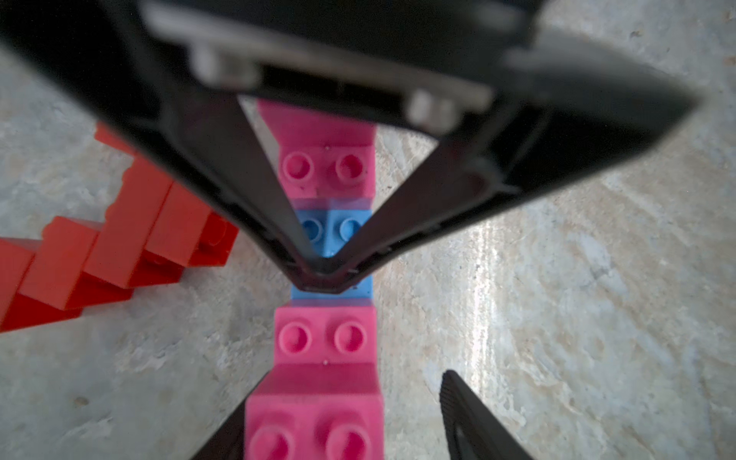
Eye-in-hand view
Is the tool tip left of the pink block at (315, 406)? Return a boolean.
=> False
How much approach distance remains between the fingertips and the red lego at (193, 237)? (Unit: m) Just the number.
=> 0.031
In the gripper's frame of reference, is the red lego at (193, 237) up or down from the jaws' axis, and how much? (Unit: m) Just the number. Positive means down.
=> -0.040
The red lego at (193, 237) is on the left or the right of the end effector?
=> left
